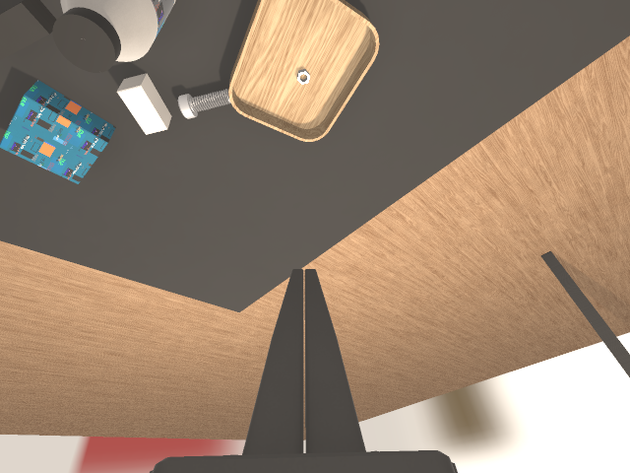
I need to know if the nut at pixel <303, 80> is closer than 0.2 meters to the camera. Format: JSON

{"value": false}

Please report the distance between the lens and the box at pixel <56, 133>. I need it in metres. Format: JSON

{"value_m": 0.34}

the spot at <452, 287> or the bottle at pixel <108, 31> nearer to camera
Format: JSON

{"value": "bottle at pixel <108, 31>"}

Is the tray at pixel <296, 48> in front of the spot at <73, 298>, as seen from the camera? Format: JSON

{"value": true}

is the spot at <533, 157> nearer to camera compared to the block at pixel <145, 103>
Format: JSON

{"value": false}

